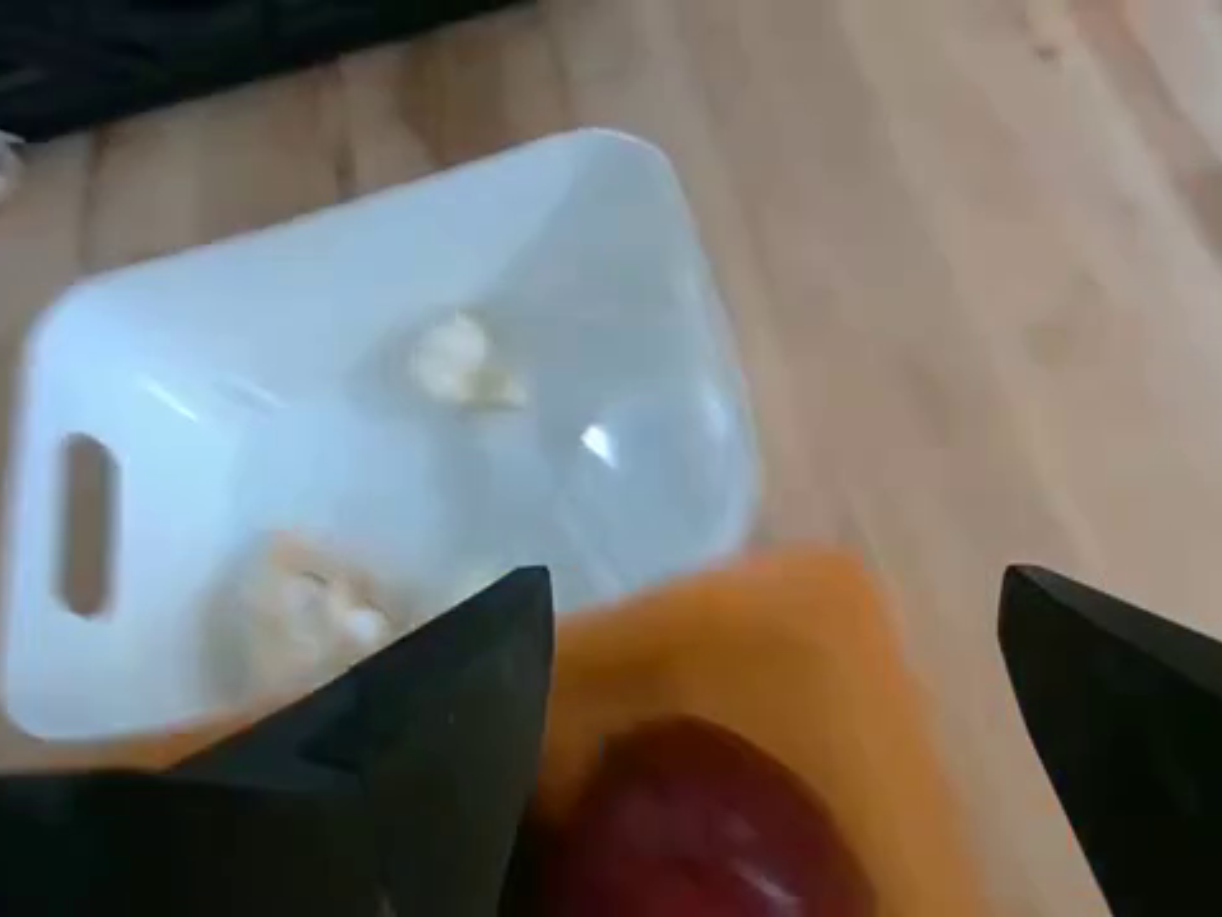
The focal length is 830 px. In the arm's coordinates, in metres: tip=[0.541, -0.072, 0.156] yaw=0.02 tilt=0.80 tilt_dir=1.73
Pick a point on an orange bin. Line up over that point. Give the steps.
Orange bin: at (754, 648)
Spot straight below the gripper: (827, 738)
Error right in the image ~ -0.019 m
Error up in the image ~ 0.021 m
Image right, in the arm's axes = (cos(yaw), sin(yaw)) = (cos(0.02), sin(0.02)) = (1.000, 0.020)
Image up, in the arm's axes = (-sin(yaw), cos(yaw)) = (-0.020, 1.000)
Move = error right * image right + error up * image up = -0.019 * (1.000, 0.020) + 0.021 * (-0.020, 1.000) = (-0.019, 0.021) m
New position = tip + move = (0.541, -0.072) + (-0.019, 0.021) = (0.522, -0.051) m
Distance to move = sqrt((-0.019)**2 + 0.021**2) = 0.028 m
Lined up to begin with (within 0.02 m)? 0.028 >= 0.02, so no
